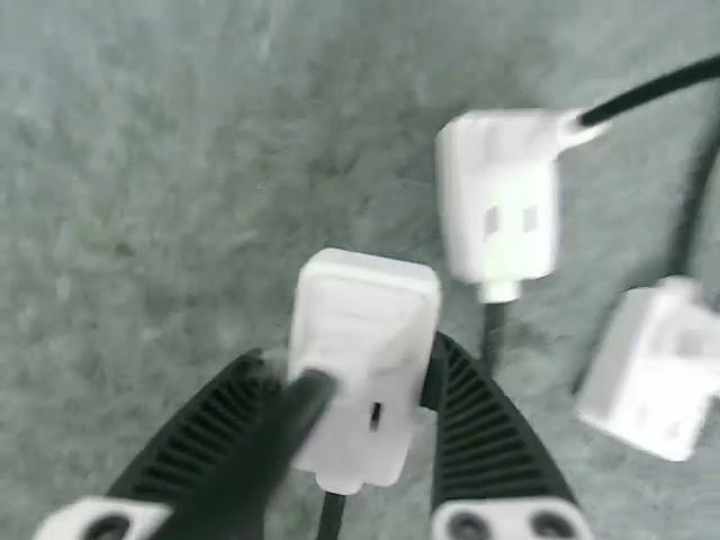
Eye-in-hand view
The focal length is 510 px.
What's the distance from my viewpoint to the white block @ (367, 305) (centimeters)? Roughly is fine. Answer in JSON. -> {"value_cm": 11}
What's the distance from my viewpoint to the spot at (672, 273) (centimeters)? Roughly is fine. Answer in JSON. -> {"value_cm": 18}
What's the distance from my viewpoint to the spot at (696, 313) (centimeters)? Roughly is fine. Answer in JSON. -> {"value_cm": 17}
